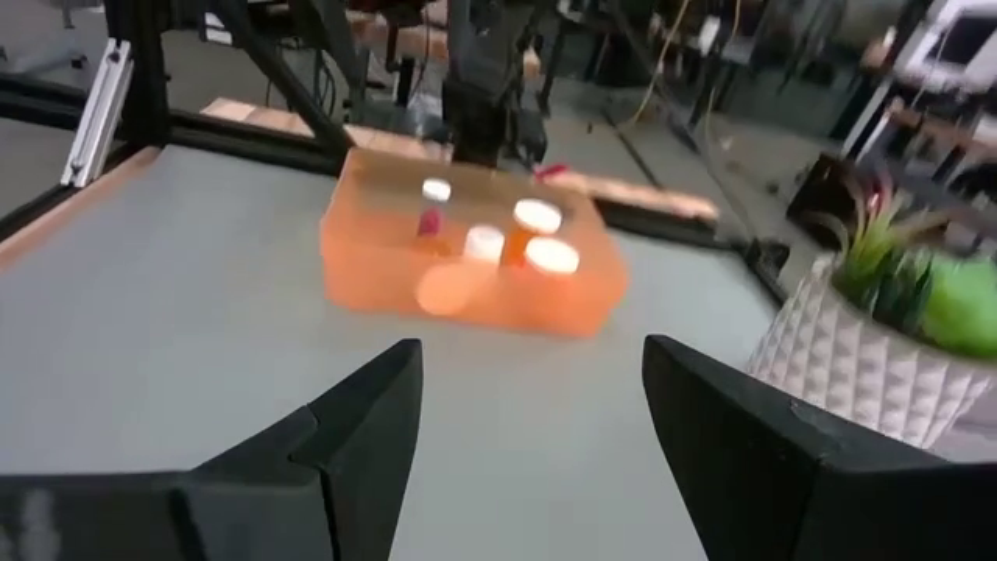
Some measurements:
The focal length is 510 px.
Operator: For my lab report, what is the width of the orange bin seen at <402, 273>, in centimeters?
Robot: roughly 24.4 centimeters
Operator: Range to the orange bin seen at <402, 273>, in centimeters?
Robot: Around 38.6 centimeters.
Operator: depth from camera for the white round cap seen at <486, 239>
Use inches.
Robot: 16.6 inches from the camera.
